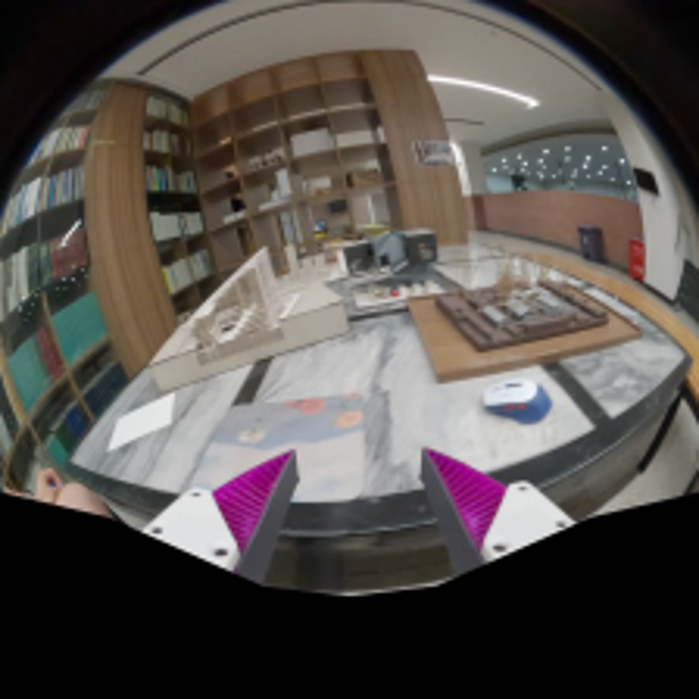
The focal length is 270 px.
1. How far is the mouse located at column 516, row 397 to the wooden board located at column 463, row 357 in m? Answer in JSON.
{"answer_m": 0.17}
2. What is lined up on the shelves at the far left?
Books
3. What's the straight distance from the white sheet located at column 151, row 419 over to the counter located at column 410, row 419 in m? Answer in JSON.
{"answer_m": 0.55}
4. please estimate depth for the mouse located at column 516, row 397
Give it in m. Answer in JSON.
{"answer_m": 0.31}
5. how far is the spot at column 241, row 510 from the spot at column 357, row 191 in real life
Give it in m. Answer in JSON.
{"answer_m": 3.33}
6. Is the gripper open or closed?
Open
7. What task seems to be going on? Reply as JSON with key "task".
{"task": "moving the computer mouse, possibly onto the patterned mat"}
